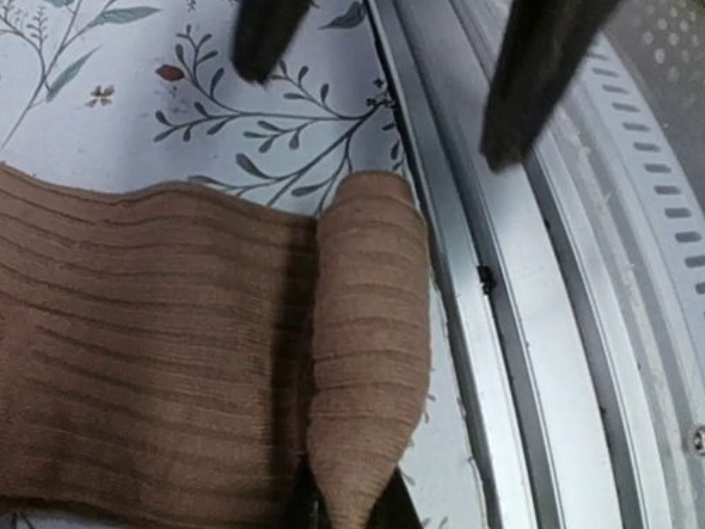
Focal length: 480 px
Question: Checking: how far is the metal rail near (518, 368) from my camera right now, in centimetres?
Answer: ~12.7 centimeters

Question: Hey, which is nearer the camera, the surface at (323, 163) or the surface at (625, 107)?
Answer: The surface at (323, 163)

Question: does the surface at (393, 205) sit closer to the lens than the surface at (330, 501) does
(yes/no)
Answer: No

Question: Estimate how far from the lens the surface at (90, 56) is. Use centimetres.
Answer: ~14.6 centimeters

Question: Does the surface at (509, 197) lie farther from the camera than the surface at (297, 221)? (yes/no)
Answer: Yes

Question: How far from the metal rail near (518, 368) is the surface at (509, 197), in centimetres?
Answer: ~5.6 centimeters

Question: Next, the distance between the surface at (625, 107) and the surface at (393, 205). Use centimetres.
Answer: ~14.9 centimeters

